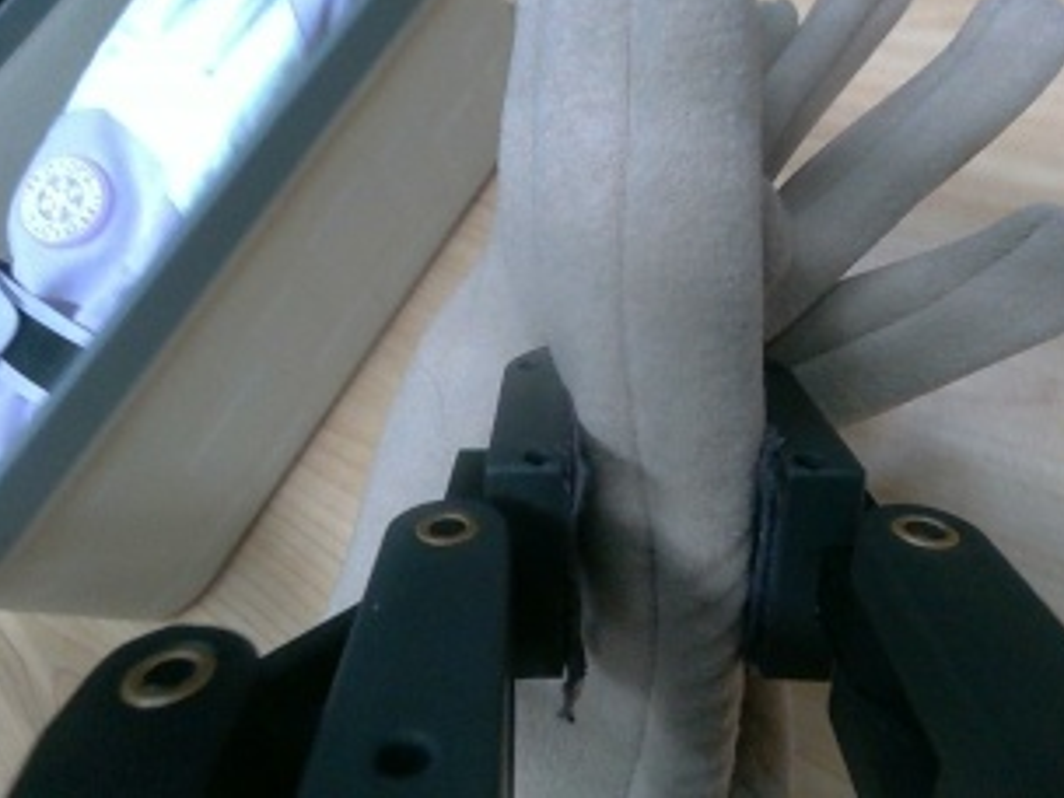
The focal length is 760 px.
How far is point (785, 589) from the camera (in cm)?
7.9
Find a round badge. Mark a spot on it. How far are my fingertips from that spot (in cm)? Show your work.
Where the fingertips would meet: pixel (626, 421), depth ≈ 11.2 cm
Round badge: pixel (64, 190), depth ≈ 24.0 cm
Ahead = object depth − fingertip depth = 24.0 − 11.2 = 12.8 cm
Right of the fingertips ≈ -16.8 cm
Down from the fingertips ≈ -6.6 cm
Total distance = √(ahead² + right² + down²) = √(12.8² + (-16.8)² + (-6.6)²) = 22.1 cm
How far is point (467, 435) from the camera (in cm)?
12.9
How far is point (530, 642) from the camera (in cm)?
7.9
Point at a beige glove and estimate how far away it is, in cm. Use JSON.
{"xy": [656, 264], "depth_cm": 7.6}
